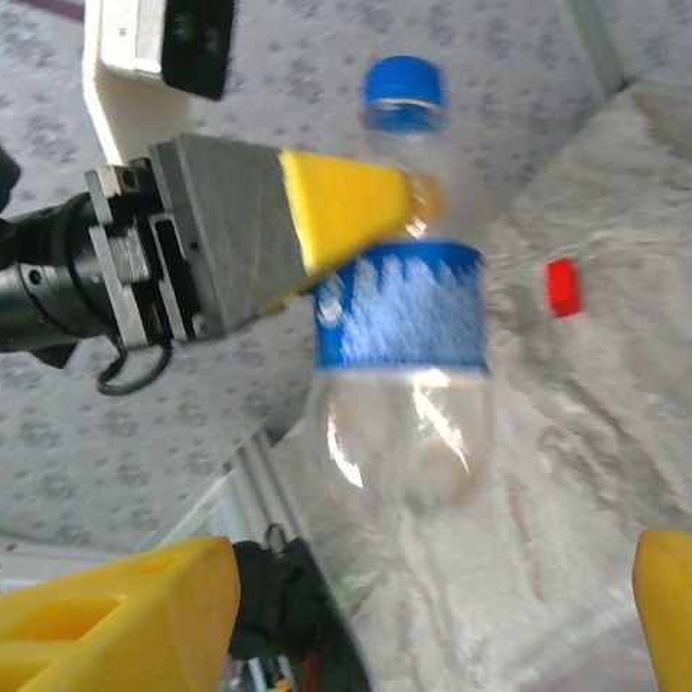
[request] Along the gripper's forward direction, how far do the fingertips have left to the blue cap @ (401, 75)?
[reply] ~14.8 centimetres
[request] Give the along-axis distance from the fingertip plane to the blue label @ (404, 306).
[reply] ~9.3 centimetres
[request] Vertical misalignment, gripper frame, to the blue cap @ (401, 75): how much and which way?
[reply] up 7.4 centimetres
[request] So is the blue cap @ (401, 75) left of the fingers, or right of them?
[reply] left
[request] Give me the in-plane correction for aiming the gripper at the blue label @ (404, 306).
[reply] left 0.9 centimetres, up 0.9 centimetres
